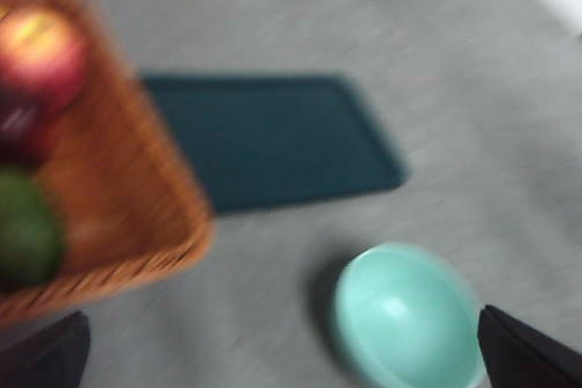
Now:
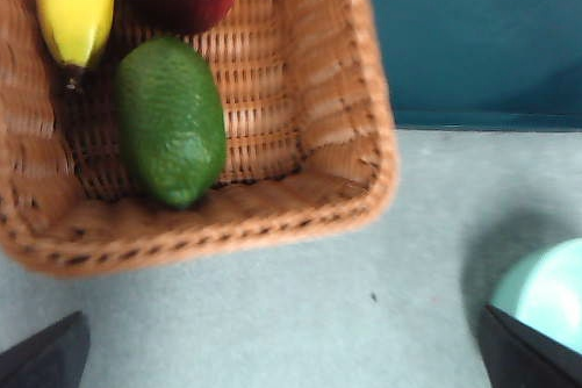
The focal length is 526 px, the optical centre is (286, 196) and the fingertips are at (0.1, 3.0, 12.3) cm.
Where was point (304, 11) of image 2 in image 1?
[113, 144]
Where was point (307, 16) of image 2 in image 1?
[116, 147]
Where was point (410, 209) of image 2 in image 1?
[248, 272]
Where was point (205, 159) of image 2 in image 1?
[48, 243]
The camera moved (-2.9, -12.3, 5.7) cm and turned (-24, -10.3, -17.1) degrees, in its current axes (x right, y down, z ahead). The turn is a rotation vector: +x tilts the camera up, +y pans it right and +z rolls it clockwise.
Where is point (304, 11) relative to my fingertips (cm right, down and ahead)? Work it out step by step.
Same point in image 1: (113, 144)
Lens distortion: small
With the camera's turn undone = (113, 144) rotated by (24, 10.3, 17.1) degrees = (255, -136)
Parallax in y = -136 - 11 = -147 px
Pixels from centre = -136 - 196 = -332 px
Depth = (focal length × move down - pixels from centre × move ahead) / parallax = (526 × (-12.3) - (-332) × 5.7) / (-147) = (-6469.8 - (-1892.4)) / (-147) = -4577.4 / (-147) = 31.1 cm
Right of the camera = (x - centre x) × depth / focal length = (304 - 286) × 31.1 / 526 = 1.1 cm
Down from the camera = (y - centre y) × depth / focal length = (11 - 196) × 31.1 / 526 = -10.9 cm
Offset = (right, down, depth) - fingertips = (1.1, -10.9, 31.1) - (0.1, 3.0, 12.3) = (1.0, -13.9, 18.8) cm
Would closing now pinch that exact spot? no
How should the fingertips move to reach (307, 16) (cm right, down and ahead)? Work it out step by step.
Same point in image 1: (116, 147)
Lens distortion: small
With the camera's turn undone = (116, 147) rotated by (24, 10.3, 17.1) degrees = (257, -132)
Parallax in y = -132 - 16 = -148 px
Pixels from centre = -132 - 196 = -328 px
Depth = (focal length × move down - pixels from centre × move ahead) / parallax = (526 × (-12.3) - (-328) × 5.7) / (-148) = (-6469.8 - (-1869.6)) / (-148) = -4600.2 / (-148) = 31.1 cm
Right of the camera = (x - centre x) × depth / focal length = (307 - 286) × 31.1 / 526 = 1.2 cm
Down from the camera = (y - centre y) × depth / focal length = (16 - 196) × 31.1 / 526 = -10.6 cm
Offset = (right, down, depth) - fingertips = (1.2, -10.6, 31.1) - (0.1, 3.0, 12.3) = (1.1, -13.6, 18.8) cm
Would closing now pinch that exact spot? no
